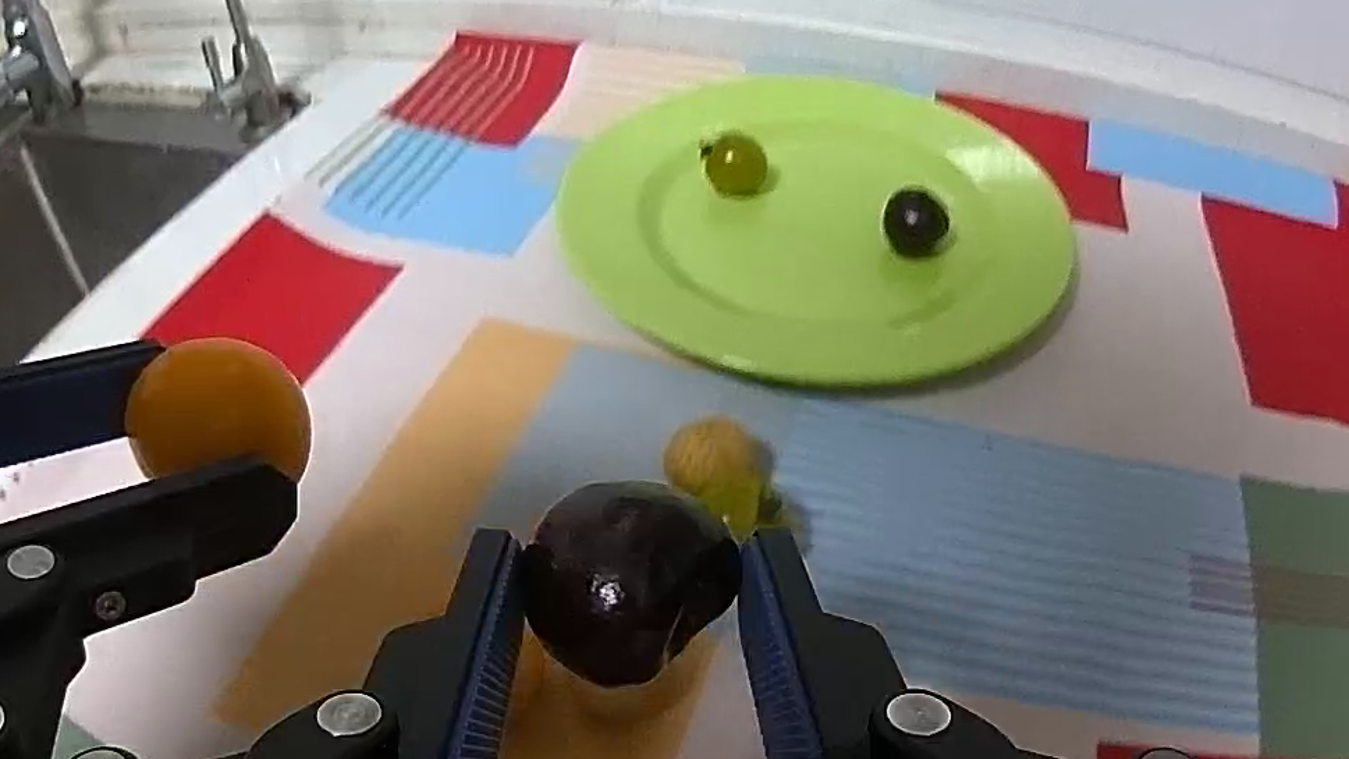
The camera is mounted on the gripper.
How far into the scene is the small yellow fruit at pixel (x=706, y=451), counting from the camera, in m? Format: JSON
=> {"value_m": 0.250}
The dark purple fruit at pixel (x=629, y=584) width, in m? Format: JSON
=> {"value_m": 0.029}
